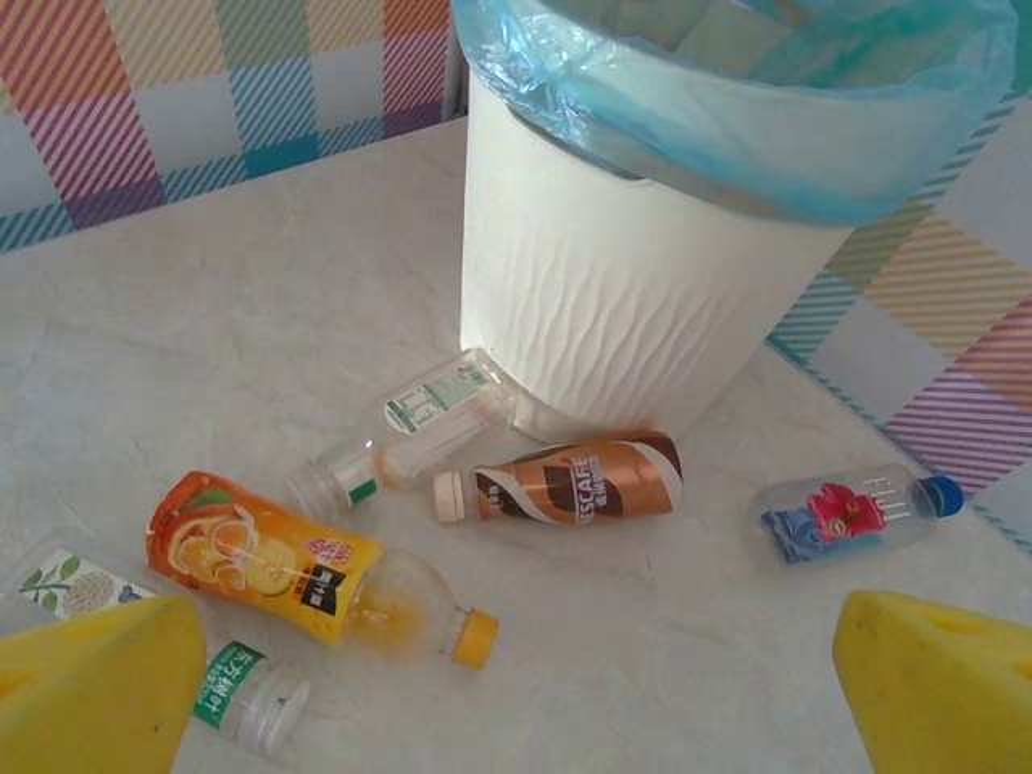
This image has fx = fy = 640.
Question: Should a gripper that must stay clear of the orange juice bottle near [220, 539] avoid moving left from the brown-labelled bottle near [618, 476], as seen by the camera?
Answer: yes

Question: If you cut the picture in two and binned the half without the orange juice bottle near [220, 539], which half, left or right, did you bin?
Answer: right

